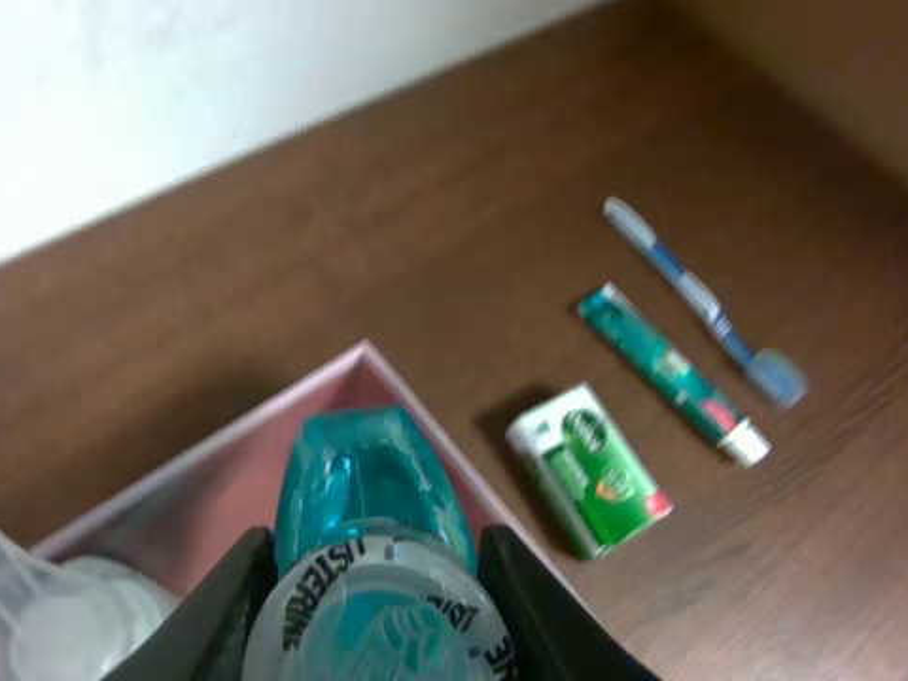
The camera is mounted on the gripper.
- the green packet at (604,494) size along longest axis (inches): 3.4
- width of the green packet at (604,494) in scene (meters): 0.057
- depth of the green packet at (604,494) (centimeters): 34.6
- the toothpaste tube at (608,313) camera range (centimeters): 42.4
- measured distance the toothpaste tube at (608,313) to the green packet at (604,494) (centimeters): 13.5
